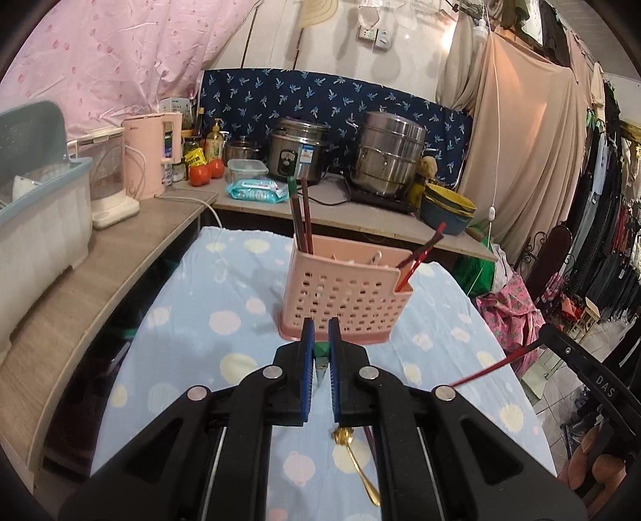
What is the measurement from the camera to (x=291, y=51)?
945 millimetres

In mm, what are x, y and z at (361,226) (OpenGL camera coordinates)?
(122, 102, -742)

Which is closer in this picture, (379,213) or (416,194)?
(379,213)

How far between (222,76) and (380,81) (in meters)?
0.829

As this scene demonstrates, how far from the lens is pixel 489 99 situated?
0.839 meters

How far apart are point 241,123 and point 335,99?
1.606 feet

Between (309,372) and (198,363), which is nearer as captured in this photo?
(309,372)

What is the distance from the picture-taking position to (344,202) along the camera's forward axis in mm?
899

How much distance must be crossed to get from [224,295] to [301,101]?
1042 millimetres

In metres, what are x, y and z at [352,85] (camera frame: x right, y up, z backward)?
(0.153, 0.845, -0.972)

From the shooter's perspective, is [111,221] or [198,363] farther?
[111,221]

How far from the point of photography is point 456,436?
43 mm

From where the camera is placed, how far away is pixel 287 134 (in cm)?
87.5

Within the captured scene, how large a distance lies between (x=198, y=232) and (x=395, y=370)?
550mm

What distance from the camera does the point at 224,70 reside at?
0.903 meters

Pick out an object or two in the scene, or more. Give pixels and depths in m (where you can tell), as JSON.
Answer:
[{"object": "wooden counter", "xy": [119, 249], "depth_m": 0.360}, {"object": "dish rack", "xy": [40, 216]}, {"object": "pink perforated utensil holder", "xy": [344, 296], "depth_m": 0.320}, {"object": "green-ended chopstick", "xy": [320, 354]}, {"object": "red-ended chopstick", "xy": [497, 367]}, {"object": "gold spoon", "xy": [360, 469], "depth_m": 0.205}]

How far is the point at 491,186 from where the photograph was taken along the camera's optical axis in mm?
1053

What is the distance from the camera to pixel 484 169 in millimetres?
1027
